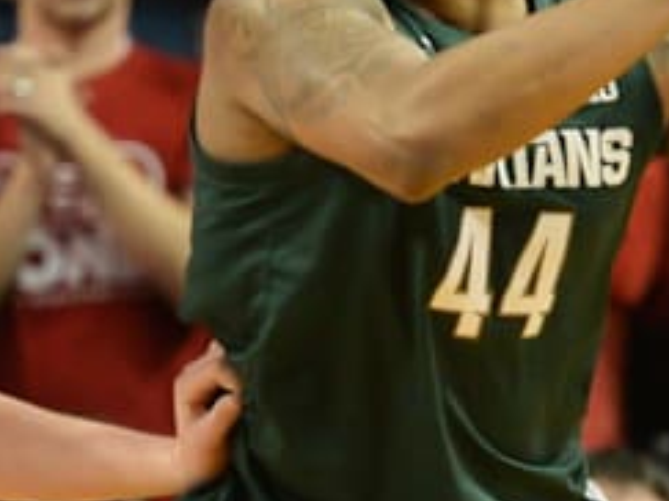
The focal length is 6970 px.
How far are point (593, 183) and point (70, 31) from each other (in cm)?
776

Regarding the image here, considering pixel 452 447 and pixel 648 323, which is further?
pixel 648 323

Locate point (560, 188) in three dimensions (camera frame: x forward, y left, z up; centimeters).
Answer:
(1060, -34, 9)

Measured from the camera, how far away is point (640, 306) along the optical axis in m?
19.2

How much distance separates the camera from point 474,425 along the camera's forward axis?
10543 millimetres

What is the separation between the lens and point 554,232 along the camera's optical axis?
10.6 metres

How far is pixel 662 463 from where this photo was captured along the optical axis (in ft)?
60.2

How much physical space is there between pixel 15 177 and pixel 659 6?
854 cm

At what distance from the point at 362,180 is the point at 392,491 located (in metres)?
0.47

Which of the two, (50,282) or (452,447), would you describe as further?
(50,282)

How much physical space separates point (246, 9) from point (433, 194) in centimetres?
76

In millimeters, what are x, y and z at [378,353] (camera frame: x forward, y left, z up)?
(10429, -66, -154)

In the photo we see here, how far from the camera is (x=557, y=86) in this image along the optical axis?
954 cm

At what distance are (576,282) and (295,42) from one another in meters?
0.71

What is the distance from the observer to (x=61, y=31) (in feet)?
60.2

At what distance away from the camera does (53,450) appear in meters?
10.9

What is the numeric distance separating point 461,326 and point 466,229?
0.15 metres

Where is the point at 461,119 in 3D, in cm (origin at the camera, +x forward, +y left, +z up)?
(963, -17, 18)

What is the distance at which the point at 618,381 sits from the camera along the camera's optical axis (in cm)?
1891

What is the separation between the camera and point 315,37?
33.6 ft
